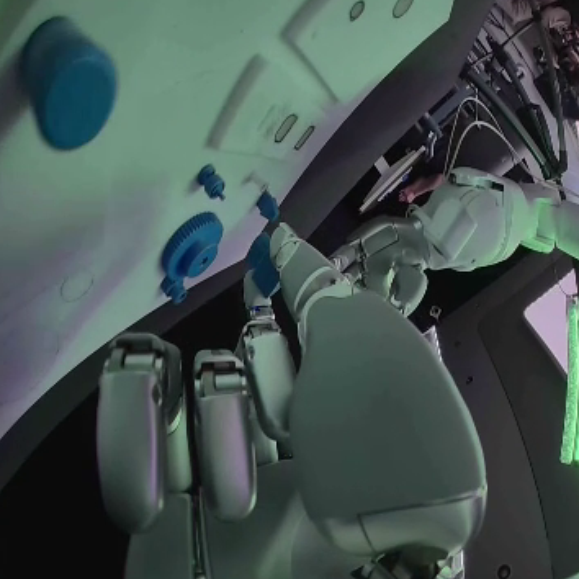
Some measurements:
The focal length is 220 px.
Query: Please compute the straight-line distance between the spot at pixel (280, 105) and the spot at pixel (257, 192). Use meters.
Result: 0.097
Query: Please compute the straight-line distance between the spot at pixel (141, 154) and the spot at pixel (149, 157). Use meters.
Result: 0.006
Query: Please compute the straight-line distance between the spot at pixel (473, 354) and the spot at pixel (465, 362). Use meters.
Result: 0.115
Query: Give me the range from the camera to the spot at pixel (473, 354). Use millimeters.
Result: 1713
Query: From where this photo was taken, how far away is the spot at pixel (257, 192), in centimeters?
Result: 22.6
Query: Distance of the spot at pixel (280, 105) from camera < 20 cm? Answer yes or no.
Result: yes
